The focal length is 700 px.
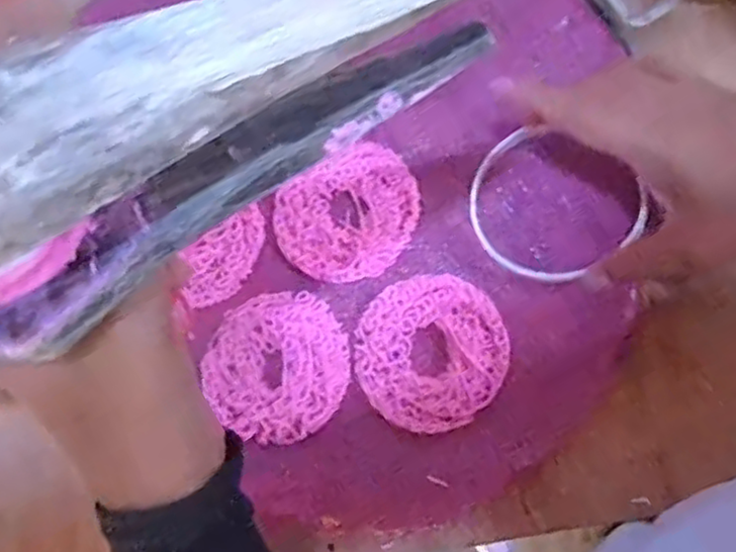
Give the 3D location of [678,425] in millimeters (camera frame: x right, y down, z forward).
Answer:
(164, 78, 363)

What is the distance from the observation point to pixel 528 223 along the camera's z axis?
1.262ft

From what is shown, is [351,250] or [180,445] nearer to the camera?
[180,445]

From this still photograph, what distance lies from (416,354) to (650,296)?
5.10 inches

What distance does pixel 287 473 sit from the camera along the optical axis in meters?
0.36

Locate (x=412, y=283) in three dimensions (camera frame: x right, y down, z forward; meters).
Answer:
(0.024, 0.004, 0.376)

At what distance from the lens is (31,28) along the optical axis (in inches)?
17.37

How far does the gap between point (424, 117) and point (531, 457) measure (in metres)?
0.20

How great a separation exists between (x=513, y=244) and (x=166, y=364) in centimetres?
21.1

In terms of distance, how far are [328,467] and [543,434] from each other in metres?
0.12

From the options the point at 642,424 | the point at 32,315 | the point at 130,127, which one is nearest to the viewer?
the point at 130,127

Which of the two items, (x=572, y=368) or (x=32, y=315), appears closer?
(x=32, y=315)

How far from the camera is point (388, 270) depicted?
0.39 m

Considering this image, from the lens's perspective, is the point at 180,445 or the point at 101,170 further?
the point at 180,445

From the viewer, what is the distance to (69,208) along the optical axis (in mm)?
179

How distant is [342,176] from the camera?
39.5 centimetres

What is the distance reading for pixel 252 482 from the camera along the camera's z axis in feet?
1.18

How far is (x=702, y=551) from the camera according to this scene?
0.29 m

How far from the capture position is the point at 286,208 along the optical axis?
1.292 ft

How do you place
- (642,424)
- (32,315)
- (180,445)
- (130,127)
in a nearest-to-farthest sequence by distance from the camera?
(130,127) → (32,315) → (180,445) → (642,424)

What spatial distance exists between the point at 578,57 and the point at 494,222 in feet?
0.35

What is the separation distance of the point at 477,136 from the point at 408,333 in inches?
4.60

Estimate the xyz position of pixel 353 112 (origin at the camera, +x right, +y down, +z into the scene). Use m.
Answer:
(-0.004, -0.049, 0.211)
